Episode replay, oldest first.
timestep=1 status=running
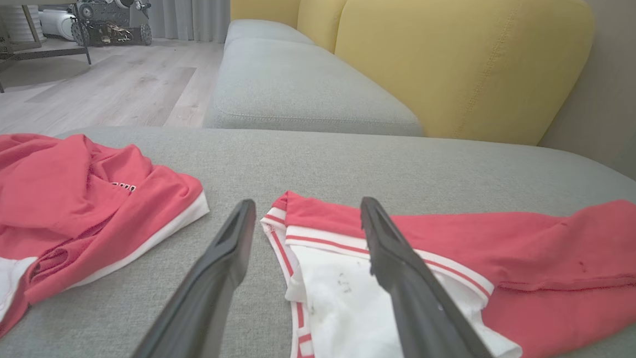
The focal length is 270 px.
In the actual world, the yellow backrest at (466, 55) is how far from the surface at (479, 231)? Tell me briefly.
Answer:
Estimated: 56.1cm.
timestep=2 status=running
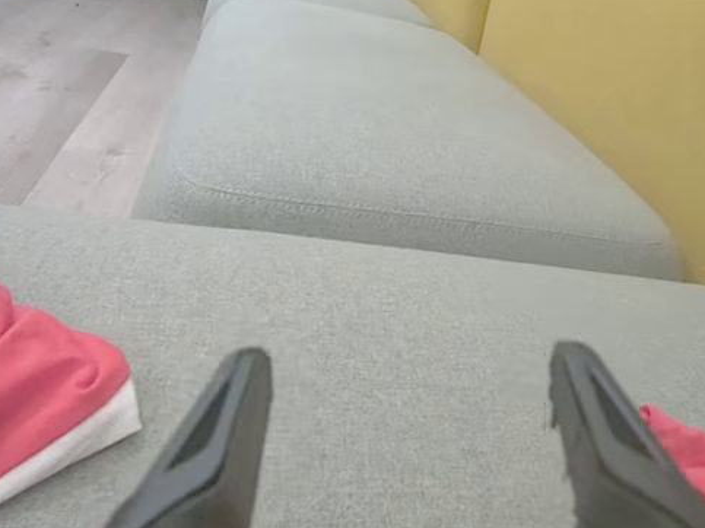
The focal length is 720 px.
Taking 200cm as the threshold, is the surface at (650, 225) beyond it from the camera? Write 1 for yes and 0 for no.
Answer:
0
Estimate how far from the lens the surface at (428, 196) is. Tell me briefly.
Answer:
Roughly 68.9cm.
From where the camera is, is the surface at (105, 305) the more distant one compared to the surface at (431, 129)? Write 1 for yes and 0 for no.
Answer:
0
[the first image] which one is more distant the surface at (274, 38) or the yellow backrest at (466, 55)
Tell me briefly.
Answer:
The surface at (274, 38) is the farther one.
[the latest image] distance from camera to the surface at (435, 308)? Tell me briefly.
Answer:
I'd estimate 41.5cm.
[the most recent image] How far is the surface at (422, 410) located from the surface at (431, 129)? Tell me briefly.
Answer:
53.6cm
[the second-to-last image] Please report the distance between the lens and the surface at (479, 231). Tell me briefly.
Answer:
Approximately 25.1cm.
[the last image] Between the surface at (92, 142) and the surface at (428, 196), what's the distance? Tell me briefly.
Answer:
That's roughly 115.3cm.
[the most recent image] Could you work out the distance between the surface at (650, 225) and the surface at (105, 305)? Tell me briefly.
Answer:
It comes to 59.3cm.
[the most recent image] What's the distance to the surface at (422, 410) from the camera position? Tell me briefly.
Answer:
The camera is 32.0cm from the surface at (422, 410).
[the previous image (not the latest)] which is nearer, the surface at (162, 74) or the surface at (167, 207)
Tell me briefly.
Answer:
Should be the surface at (167, 207).
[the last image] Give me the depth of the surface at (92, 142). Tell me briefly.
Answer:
Somewhere near 162.6cm.
